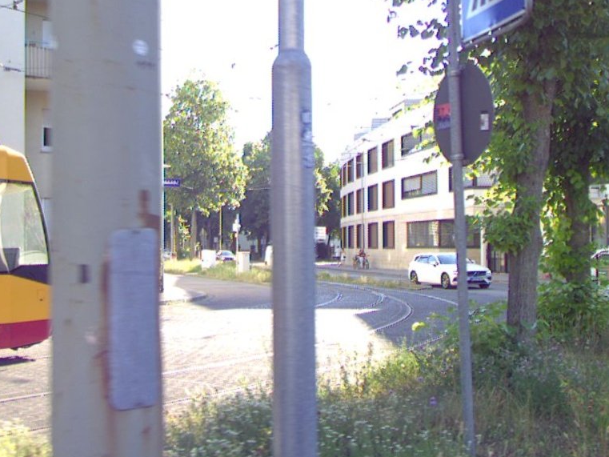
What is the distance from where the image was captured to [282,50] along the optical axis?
2.85 m

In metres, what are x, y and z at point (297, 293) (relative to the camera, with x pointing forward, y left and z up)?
(28.29, 0.32, -2.20)

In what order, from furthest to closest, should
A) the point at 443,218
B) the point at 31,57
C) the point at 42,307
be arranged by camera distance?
1. the point at 443,218
2. the point at 31,57
3. the point at 42,307

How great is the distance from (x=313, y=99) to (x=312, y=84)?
0.08 meters

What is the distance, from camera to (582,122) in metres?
11.8

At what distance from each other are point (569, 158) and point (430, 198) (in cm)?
4328

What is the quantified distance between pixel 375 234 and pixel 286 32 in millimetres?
64354

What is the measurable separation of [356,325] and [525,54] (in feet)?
31.1

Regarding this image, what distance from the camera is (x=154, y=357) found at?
11.4 metres

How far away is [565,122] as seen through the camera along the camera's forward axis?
38.9 ft

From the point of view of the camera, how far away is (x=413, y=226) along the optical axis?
58.3 m

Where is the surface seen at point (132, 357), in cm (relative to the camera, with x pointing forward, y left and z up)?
(1122, 248, -179)

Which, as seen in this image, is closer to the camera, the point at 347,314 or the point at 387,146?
the point at 347,314

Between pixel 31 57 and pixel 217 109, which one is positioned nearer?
pixel 31 57

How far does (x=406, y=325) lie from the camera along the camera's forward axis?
662 inches

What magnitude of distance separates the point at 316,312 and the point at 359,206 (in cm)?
5308

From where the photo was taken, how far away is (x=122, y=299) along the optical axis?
2418cm

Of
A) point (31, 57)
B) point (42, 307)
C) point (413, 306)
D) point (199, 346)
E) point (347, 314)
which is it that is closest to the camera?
point (42, 307)

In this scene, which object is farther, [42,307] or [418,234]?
[418,234]

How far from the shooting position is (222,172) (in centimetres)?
7000

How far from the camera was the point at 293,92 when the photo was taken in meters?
2.82

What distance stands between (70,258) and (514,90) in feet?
20.8

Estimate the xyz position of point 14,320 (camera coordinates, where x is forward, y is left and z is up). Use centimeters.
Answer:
(1048, 398, -122)
